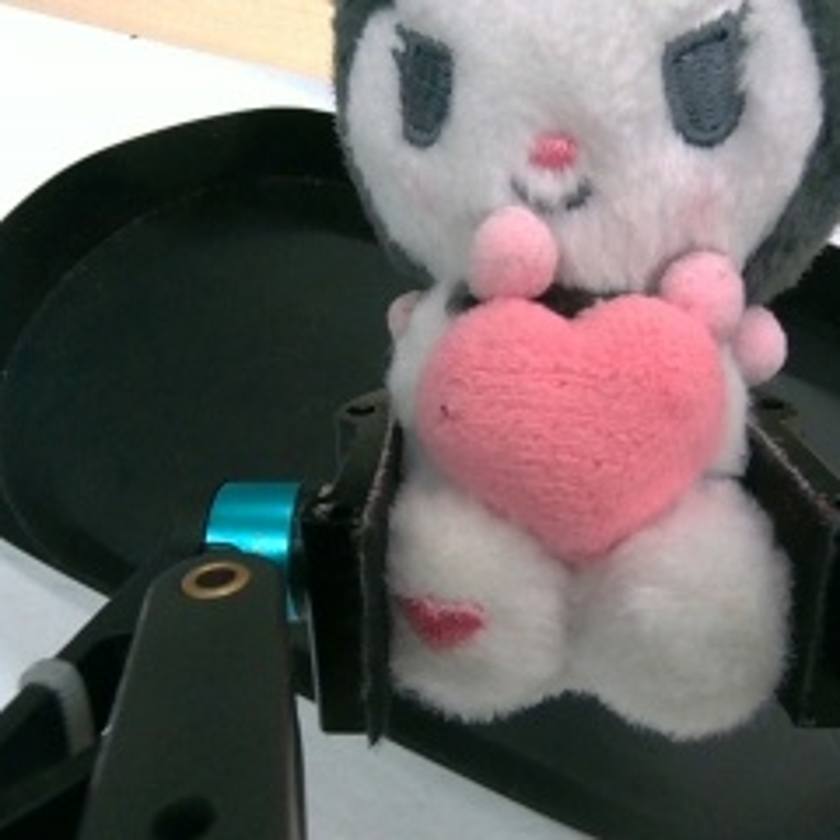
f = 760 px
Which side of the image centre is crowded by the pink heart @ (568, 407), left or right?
right

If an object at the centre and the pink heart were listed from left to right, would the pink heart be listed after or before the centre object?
after

